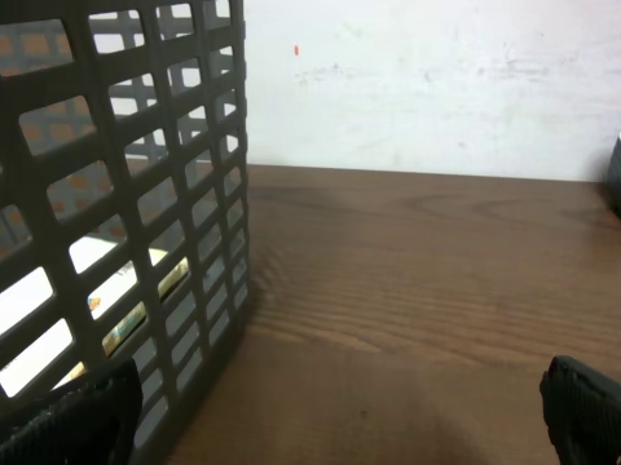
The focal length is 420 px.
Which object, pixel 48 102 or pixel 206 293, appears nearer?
pixel 48 102

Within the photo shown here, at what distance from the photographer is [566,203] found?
48.7 cm

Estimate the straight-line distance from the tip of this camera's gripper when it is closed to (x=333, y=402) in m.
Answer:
0.209

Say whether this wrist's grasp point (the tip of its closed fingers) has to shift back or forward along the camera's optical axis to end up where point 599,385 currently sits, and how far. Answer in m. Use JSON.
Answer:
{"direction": "back", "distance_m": 0.023}

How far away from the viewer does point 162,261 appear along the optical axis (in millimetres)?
209

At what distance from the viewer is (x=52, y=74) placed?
131mm

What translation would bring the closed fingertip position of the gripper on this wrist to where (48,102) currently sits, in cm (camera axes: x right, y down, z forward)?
(-8.4, -7.3, 3.6)

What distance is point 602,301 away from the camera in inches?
13.48

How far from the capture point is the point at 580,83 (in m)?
0.484

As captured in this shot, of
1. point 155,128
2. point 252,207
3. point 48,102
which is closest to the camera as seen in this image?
point 48,102

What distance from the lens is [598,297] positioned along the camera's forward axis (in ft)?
1.140

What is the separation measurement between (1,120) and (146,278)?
0.096m

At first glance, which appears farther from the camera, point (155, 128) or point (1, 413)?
point (155, 128)

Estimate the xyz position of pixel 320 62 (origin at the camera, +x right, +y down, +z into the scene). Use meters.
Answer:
(0.013, -0.220, 0.544)

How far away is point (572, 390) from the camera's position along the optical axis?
7.7 cm

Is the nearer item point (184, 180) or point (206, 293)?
point (184, 180)

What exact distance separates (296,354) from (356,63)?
0.379m

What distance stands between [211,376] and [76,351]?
154 mm

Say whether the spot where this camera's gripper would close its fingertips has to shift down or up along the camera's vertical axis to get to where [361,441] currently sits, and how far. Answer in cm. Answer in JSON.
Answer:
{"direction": "down", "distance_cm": 9.7}

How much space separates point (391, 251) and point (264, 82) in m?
0.304

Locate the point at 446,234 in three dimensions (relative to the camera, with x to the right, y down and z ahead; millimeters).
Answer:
(149, 2, 450)

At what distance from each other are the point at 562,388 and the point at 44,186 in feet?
0.499

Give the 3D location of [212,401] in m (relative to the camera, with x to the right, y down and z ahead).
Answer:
(-0.068, 0.118, 0.296)

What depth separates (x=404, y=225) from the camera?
0.472 m

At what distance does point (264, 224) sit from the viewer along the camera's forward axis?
49.7cm

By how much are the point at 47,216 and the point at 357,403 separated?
0.222m

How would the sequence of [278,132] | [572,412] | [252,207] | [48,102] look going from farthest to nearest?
[278,132], [252,207], [48,102], [572,412]
